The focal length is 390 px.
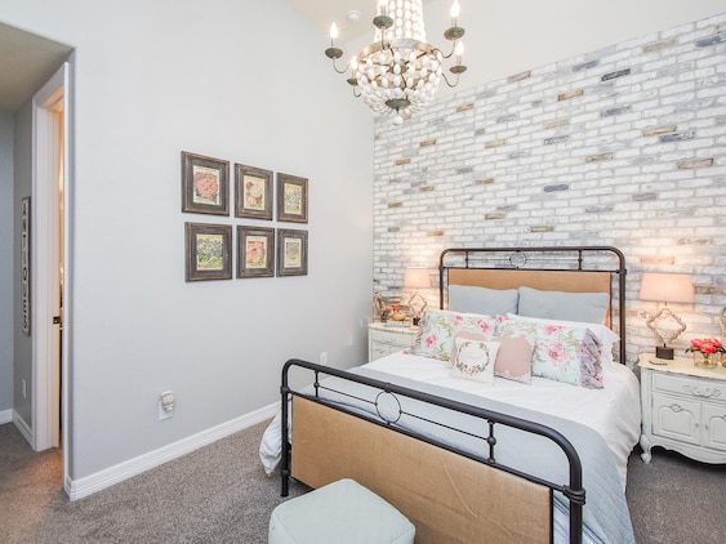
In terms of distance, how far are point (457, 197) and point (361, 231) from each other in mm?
1084

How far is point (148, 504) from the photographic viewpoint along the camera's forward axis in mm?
2175

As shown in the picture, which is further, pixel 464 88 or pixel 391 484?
pixel 464 88

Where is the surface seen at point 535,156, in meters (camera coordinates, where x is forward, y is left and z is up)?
(3.30, -1.47, 0.98)

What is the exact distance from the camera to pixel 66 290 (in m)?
2.25

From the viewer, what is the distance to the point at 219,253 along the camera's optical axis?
9.52ft

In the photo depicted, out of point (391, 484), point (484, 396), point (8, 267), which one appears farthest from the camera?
point (8, 267)

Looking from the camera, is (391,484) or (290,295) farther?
(290,295)

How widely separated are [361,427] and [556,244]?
2.31 metres

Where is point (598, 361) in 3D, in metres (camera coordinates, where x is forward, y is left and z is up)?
(2.36, -1.45, -0.55)

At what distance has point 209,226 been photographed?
2.82 metres

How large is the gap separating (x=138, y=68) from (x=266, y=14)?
4.25 feet

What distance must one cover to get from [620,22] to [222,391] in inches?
161

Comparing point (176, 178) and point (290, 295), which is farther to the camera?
point (290, 295)

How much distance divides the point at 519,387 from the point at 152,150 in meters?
2.71

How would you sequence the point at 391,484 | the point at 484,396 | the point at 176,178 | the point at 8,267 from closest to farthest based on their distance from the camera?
1. the point at 391,484
2. the point at 484,396
3. the point at 176,178
4. the point at 8,267

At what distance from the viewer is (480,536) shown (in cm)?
145

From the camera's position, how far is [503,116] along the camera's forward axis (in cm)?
346

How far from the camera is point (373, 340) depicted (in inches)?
155

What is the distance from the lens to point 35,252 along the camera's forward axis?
2.70 meters

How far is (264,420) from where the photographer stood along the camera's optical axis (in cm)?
326

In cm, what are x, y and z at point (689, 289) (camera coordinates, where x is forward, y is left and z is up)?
(246, -209, -11)

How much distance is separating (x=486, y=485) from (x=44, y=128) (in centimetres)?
338
